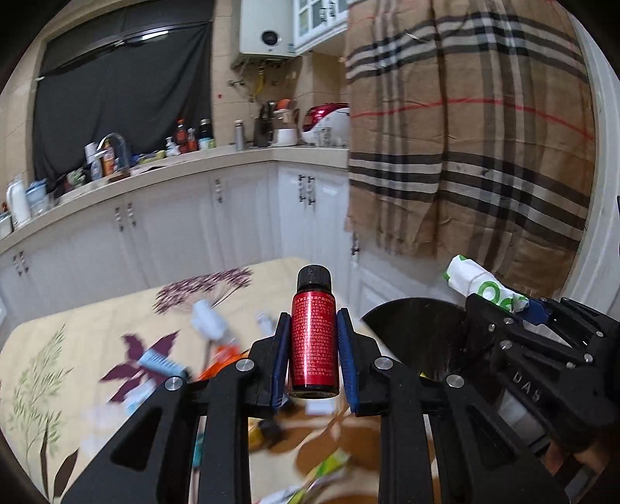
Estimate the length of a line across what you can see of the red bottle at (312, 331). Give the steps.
Physical size ~ 2.1 cm
Endpoints: (291, 331), (336, 331)
Size in the image = 336 - 291 = 45 px
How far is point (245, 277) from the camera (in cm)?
37.4
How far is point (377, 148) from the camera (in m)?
0.516
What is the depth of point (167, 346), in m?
0.242
